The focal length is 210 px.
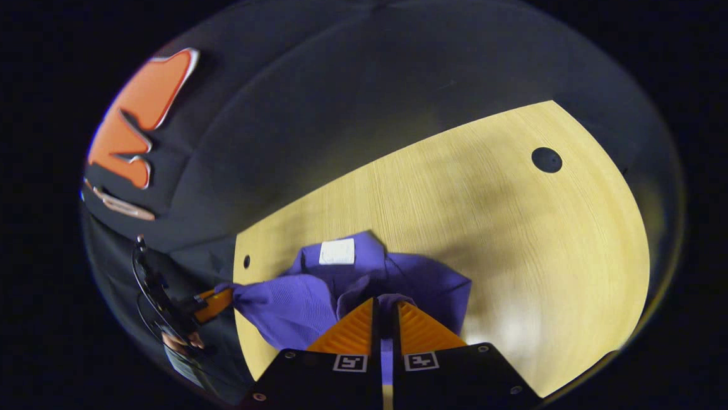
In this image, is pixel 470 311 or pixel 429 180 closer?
pixel 470 311

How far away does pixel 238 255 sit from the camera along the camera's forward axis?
64.7cm

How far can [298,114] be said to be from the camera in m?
0.25

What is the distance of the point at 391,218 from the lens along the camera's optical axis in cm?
35.5

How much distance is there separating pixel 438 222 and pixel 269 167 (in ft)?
1.05

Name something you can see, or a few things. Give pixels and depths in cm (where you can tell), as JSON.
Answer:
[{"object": "purple garment", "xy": [287, 309]}, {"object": "tag", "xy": [337, 251], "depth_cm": 37.1}]

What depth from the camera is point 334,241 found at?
1.260ft

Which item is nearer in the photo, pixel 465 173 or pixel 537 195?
pixel 537 195

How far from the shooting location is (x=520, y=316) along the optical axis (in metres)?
0.17

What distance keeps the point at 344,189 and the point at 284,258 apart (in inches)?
9.84

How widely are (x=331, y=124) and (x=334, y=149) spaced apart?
7.3 centimetres

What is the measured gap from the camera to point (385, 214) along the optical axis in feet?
1.20

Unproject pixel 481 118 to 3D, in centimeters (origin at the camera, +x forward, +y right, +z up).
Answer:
(32.7, 23.2, 20.3)

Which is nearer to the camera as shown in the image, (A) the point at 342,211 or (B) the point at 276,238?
(A) the point at 342,211

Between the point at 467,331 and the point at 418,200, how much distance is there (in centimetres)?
25.2

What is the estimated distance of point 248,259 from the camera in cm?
58.6

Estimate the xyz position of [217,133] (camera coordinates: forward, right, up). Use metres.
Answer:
(0.228, -0.220, 0.123)

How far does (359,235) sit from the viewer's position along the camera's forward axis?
356 millimetres
